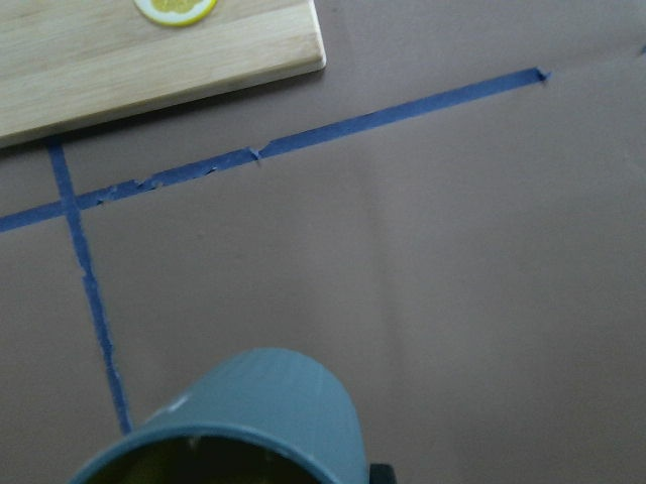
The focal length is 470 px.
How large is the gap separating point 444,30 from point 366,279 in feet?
0.540

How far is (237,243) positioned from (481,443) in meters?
0.198

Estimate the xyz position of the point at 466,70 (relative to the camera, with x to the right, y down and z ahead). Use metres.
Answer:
(0.089, -0.107, 0.293)

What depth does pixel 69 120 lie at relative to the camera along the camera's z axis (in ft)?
0.959

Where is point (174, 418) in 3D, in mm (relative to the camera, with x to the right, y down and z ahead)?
(-43, 52, 135)

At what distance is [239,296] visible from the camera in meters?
0.301

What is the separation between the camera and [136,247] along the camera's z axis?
305 mm

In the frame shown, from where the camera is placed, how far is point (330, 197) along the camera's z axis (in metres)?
0.297

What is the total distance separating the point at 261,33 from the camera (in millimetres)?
284

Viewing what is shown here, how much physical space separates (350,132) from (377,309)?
11.3 cm

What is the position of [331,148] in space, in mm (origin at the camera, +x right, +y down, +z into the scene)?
(5, -59, 297)

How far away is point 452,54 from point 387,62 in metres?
0.041

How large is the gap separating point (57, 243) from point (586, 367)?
0.347 m

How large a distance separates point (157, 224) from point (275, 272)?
0.083 meters

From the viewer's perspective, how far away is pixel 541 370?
28.9 centimetres

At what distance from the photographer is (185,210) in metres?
0.303

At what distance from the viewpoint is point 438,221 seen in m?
0.293

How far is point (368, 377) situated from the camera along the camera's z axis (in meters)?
0.295
